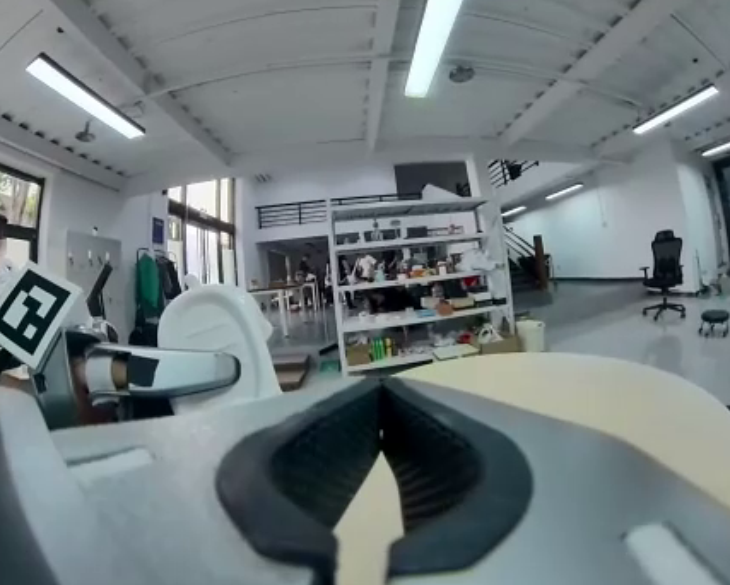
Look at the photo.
Measured from the camera, the farther of the long ceiling light near (438, 19) and the shelves near (407, 274) is the shelves.
Measured from the camera, the farther of pixel (202, 207) and pixel (274, 142) is pixel (202, 207).
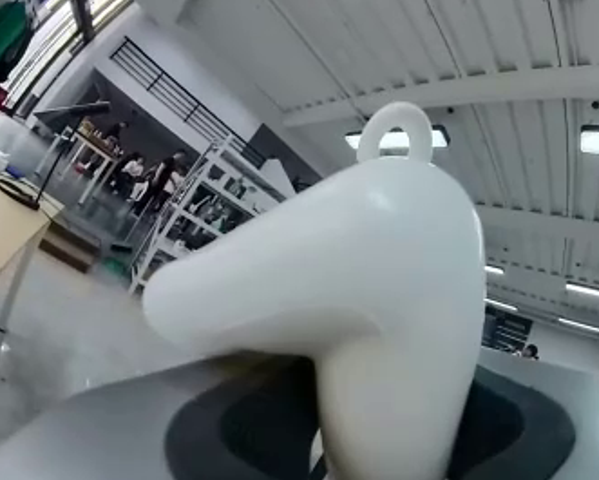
Measured from the camera, the farther of pixel (319, 46) and pixel (502, 76) is pixel (319, 46).
Measured from the camera, the farther of pixel (241, 58) and pixel (341, 48) is pixel (241, 58).
